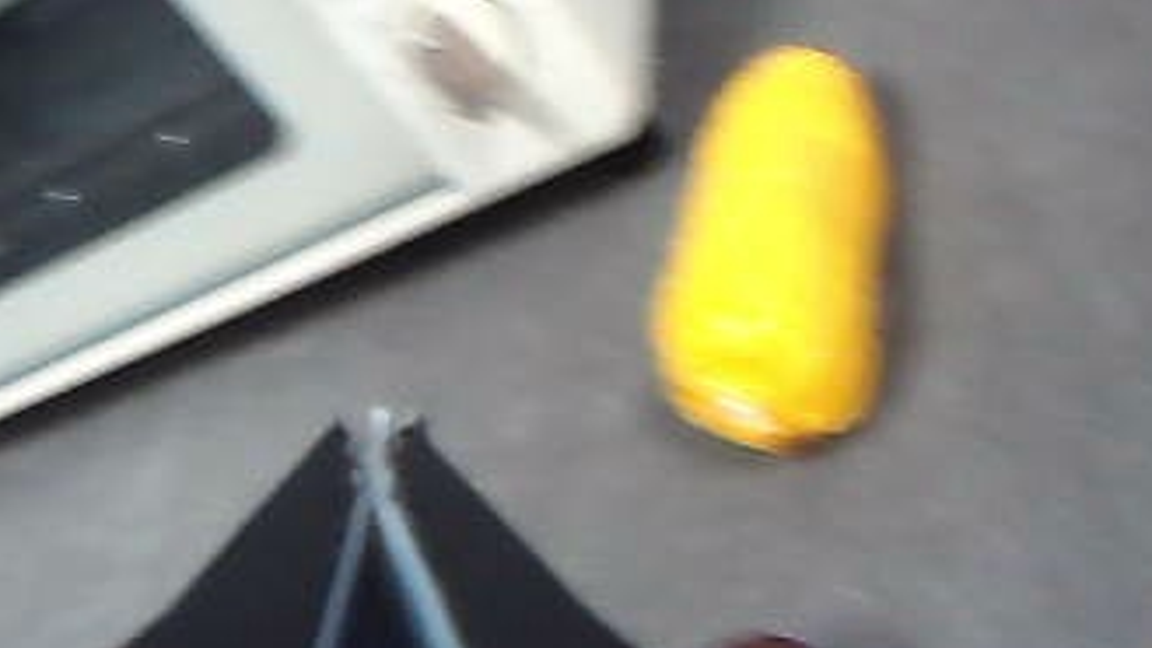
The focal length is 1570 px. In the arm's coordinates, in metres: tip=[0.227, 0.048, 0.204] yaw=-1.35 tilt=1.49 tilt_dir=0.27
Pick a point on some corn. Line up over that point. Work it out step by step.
Corn: at (765, 302)
Where the gripper would land: below the image
Gap right in the image ≈ 0.016 m
Gap up in the image ≈ 0.195 m
Image right, in the arm's axes = (cos(yaw), sin(yaw)) = (cos(-1.35), sin(-1.35)) = (0.219, -0.976)
Image up, in the arm's axes = (-sin(yaw), cos(yaw)) = (0.976, 0.219)
Move = gap right × image right + gap up × image up = 0.016 × (0.219, -0.976) + 0.195 × (0.976, 0.219) = (0.194, 0.027) m
Goal = tip + move = (0.227, 0.048) + (0.194, 0.027) = (0.421, 0.075) m
Distance to move = √(0.194² + 0.027²) = 0.196 m
Already lined up (within 0.02 m)? 0.196 ≥ 0.02, so no
